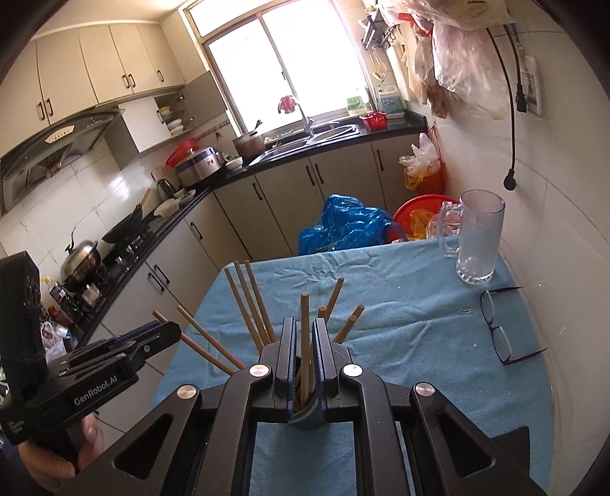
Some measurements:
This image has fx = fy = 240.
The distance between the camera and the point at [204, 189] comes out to one hundred forty-six centimetres.
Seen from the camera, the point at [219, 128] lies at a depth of one hundred sixty-seven centimetres.
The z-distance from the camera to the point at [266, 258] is one hundred eighty-five centimetres.
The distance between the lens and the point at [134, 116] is one hundred four centimetres.
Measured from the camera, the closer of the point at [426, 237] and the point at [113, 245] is the point at [426, 237].
